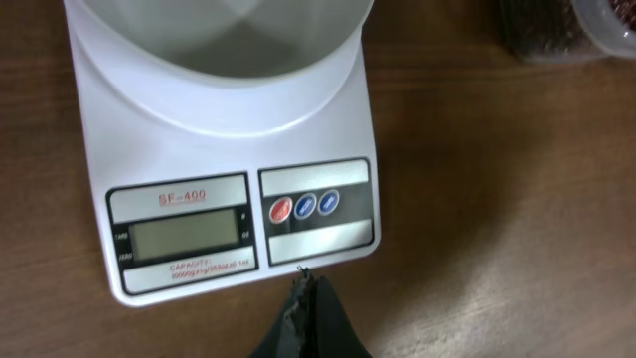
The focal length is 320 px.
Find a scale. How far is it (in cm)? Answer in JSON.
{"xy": [231, 143], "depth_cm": 17.1}
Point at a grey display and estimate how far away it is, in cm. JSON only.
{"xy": [191, 233], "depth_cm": 16.8}
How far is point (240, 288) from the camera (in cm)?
19.2
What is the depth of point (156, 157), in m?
0.160
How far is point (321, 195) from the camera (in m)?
0.190
